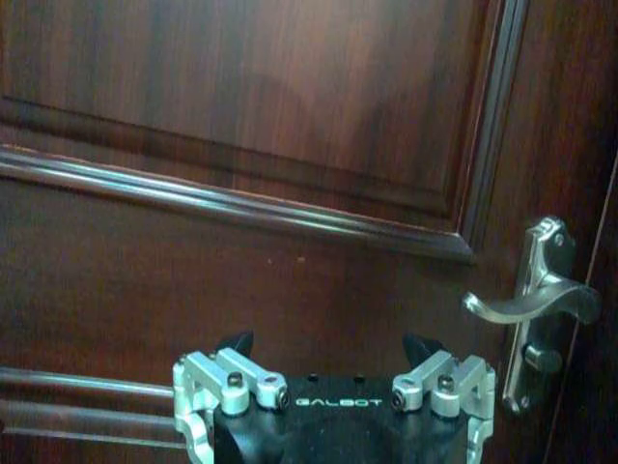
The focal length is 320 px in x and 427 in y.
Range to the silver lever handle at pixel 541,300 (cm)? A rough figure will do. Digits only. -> 24
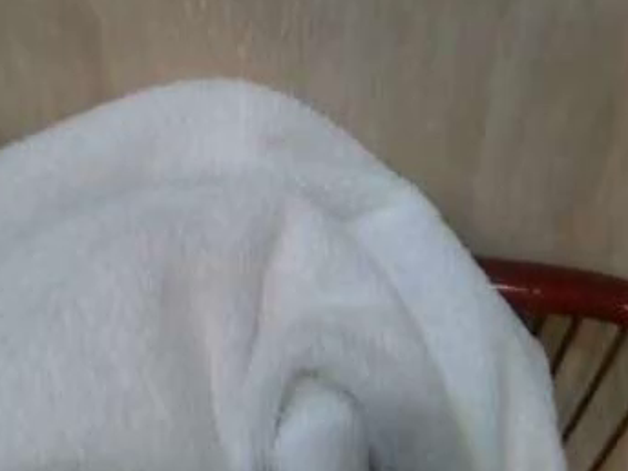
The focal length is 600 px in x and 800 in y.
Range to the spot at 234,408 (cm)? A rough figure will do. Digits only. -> 19
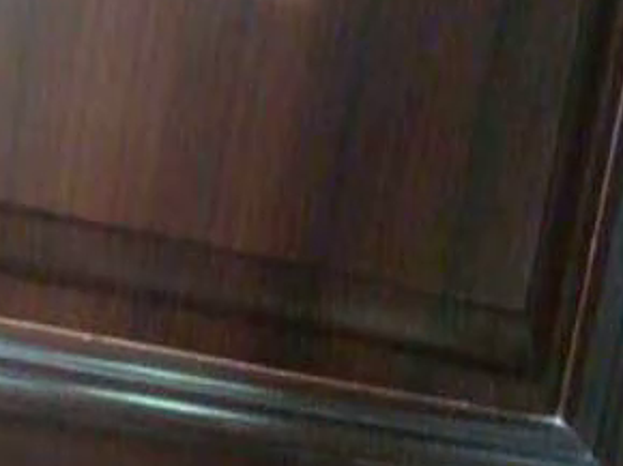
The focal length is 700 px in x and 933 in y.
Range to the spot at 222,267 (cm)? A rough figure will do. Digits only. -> 21
